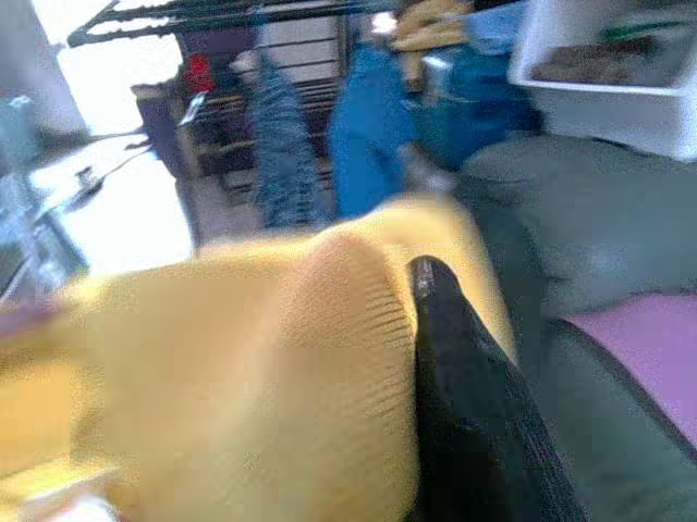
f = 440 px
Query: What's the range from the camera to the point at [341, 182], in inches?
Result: 29.4 inches
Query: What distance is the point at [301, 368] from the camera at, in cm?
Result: 6.3 centimeters
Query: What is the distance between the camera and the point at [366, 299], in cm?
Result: 6.6 centimeters
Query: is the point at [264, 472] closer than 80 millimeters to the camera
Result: yes
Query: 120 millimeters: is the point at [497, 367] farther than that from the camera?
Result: no
